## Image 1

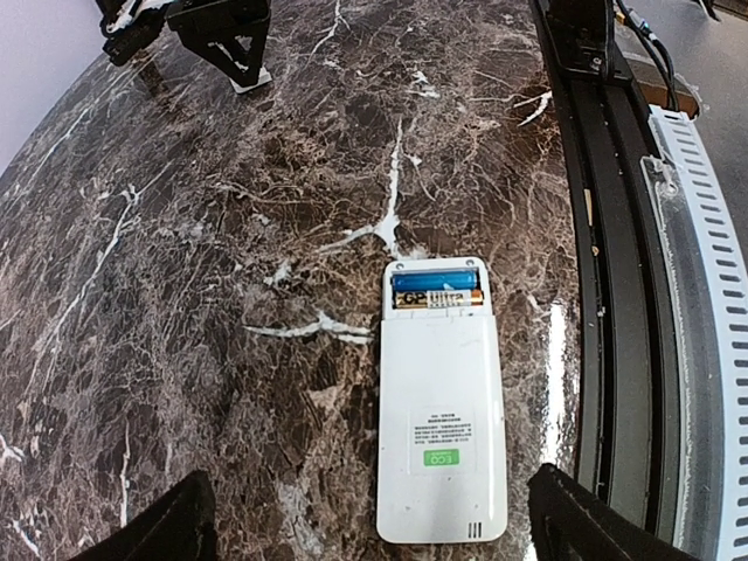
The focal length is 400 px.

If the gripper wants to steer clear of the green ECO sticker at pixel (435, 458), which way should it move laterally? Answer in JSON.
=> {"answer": "left"}
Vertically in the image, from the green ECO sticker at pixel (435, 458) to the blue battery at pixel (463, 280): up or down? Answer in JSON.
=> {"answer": "up"}
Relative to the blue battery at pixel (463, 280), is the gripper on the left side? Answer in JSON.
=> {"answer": true}
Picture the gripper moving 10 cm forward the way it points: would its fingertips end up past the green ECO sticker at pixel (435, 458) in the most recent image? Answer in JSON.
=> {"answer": true}
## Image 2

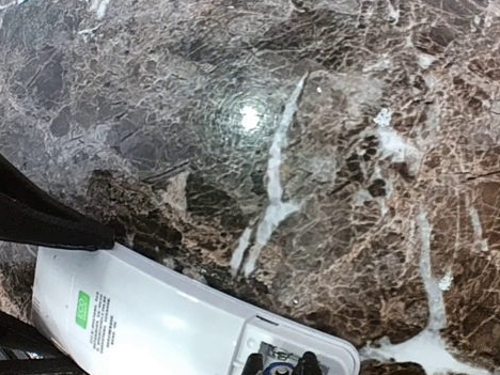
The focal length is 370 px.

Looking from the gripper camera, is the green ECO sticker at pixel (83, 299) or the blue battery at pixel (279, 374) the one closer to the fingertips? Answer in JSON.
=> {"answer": "blue battery"}
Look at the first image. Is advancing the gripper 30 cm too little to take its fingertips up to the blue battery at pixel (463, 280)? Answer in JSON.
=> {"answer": false}
